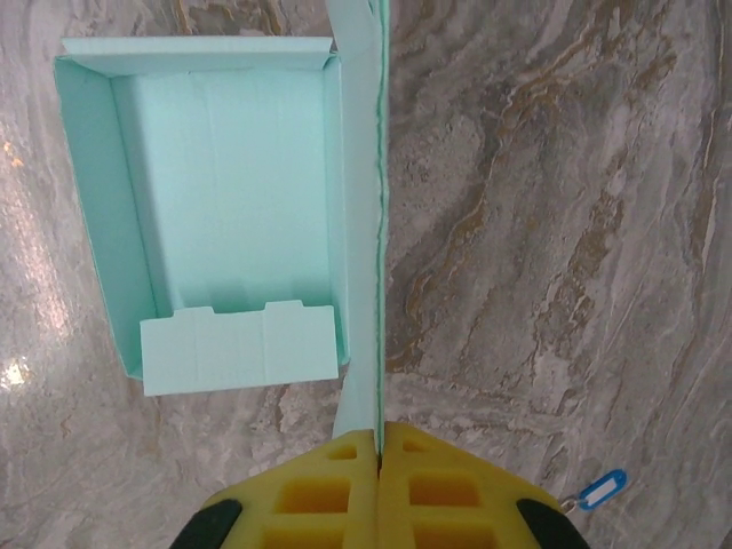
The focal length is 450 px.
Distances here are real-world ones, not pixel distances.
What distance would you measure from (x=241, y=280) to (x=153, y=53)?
0.118 metres

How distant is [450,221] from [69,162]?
0.676 ft

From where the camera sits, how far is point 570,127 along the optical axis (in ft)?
0.890

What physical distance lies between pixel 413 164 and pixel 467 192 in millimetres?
39

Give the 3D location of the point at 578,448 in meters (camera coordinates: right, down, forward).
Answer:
(0.172, 0.142, 0.362)

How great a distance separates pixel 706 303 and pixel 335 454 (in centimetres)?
37.7

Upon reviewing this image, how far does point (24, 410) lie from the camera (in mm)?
251

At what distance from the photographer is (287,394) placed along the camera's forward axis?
0.286 meters

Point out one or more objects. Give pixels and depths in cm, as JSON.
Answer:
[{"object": "blue key tag", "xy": [601, 490], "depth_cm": 37.9}]

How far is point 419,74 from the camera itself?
0.794ft

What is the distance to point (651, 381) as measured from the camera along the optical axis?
1.171ft

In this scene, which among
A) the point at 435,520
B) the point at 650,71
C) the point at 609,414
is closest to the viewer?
the point at 435,520

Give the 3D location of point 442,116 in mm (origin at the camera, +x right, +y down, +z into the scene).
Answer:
(42, -90, 252)

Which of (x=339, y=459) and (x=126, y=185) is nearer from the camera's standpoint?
(x=339, y=459)

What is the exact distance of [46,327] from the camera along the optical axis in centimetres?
24.0

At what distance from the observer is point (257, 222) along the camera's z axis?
242mm

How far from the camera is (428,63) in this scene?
241mm

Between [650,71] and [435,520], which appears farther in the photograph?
[650,71]
